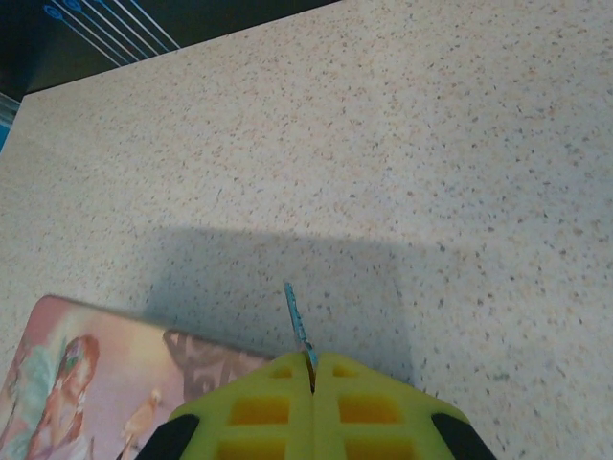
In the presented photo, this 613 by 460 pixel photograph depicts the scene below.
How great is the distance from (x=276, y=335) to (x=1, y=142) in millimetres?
667

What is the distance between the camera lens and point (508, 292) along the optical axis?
0.20m

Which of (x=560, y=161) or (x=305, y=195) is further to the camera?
(x=305, y=195)

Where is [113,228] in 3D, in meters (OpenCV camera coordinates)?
(-0.198, -0.005, 0.380)

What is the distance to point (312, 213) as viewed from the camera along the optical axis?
27.2cm

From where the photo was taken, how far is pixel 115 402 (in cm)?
19.1

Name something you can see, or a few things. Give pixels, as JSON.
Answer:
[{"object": "thin dark metal key", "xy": [297, 321]}]

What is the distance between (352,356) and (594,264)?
0.14 meters

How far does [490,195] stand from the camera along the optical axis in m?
0.22

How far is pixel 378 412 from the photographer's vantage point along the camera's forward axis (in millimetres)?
73

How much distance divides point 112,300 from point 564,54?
396 millimetres

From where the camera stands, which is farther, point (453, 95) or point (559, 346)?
point (453, 95)

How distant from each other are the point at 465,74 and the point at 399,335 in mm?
176

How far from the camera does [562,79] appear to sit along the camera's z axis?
21.7 centimetres

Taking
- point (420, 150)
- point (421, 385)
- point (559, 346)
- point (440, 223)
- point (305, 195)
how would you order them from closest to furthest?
point (559, 346), point (421, 385), point (440, 223), point (420, 150), point (305, 195)

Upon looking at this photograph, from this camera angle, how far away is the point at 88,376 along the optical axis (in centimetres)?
20.6

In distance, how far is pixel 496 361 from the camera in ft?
0.63

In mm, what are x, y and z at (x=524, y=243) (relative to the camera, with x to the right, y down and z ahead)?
(117, 5, 202)
